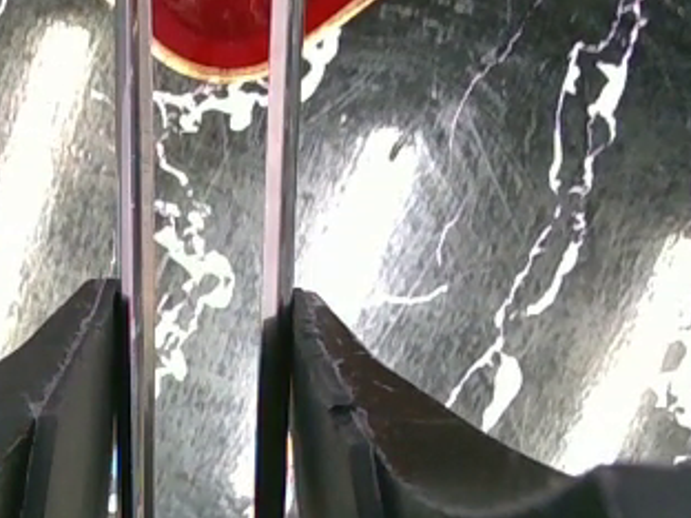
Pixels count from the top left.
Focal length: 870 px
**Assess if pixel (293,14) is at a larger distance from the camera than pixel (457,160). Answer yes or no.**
No.

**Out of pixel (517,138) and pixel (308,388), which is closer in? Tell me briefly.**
That's pixel (308,388).

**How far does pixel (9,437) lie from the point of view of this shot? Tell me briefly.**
0.079 metres.

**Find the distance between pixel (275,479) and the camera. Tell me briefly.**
Maybe 0.130 metres.

